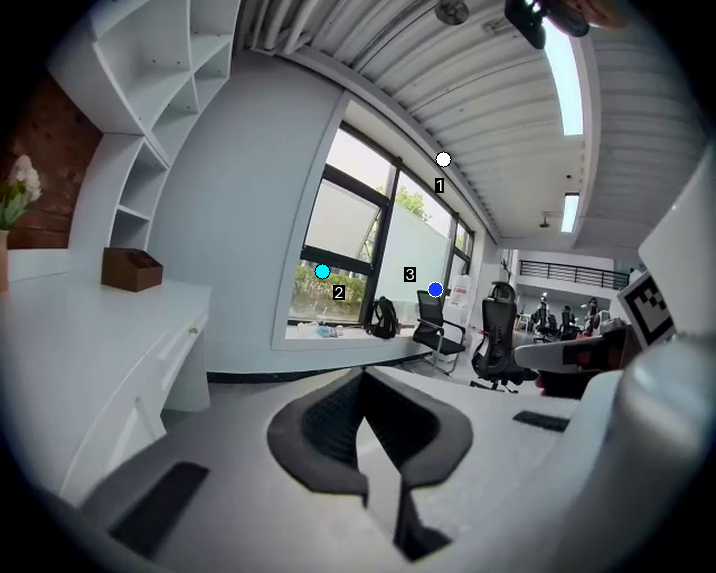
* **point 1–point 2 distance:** 7 ft
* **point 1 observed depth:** 6 ft
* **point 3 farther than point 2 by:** 4 ft
